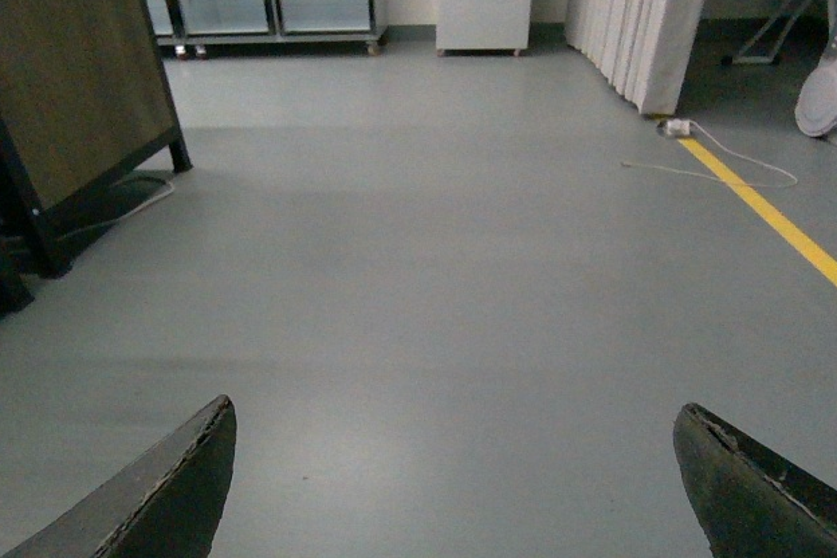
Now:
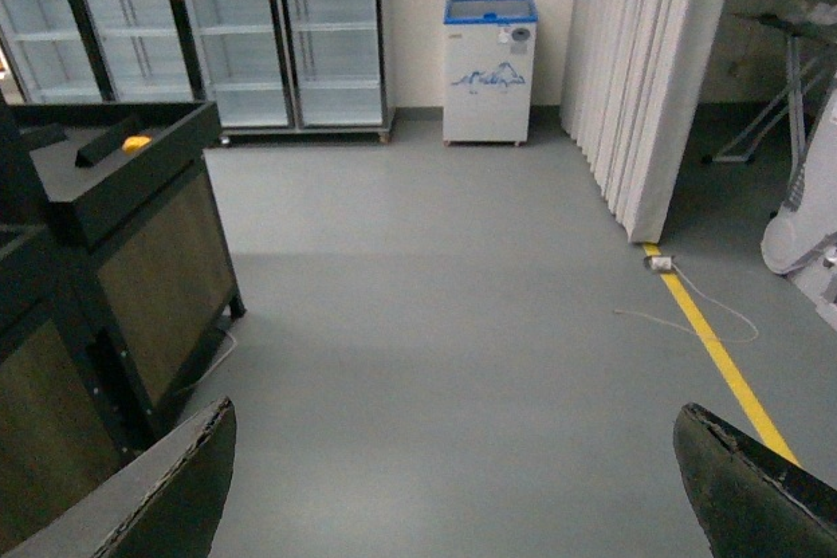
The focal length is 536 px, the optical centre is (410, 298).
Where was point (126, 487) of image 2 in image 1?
on the gripper
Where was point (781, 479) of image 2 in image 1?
on the gripper
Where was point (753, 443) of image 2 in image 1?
on the gripper
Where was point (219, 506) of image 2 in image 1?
on the gripper
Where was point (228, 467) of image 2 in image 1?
on the gripper
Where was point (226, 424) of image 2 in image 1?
on the gripper
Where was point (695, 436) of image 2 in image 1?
on the gripper
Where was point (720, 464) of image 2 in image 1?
on the gripper
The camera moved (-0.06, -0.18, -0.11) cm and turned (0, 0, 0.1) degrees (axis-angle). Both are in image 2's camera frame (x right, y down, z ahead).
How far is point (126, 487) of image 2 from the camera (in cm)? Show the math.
In image 1: it moves with the camera, so can't triangulate
Depth by eye: about 7.4 cm
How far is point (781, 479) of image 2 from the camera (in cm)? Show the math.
In image 1: it moves with the camera, so can't triangulate
Depth by eye: about 7.6 cm
